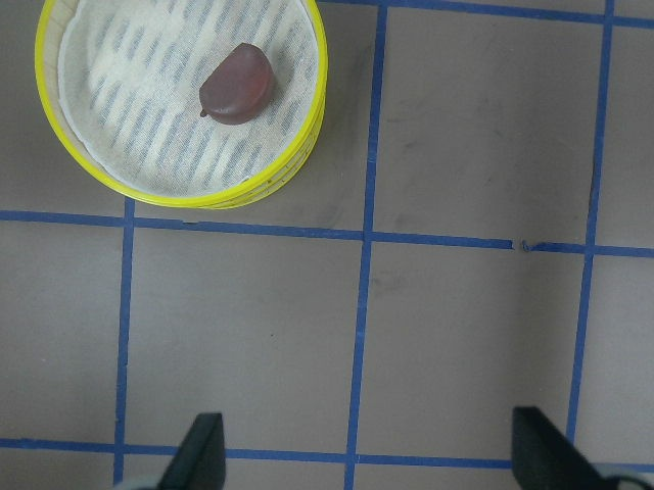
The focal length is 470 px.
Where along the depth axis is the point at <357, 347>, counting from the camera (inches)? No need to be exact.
The point at <357, 347> sits about 20 in away.

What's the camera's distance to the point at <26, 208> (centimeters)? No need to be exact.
About 48 cm from the camera.

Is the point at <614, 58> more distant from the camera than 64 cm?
nope

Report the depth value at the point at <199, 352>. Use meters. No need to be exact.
0.49 m from the camera.

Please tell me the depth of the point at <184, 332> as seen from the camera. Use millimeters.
Its depth is about 491 mm.

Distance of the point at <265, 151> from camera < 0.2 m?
nope

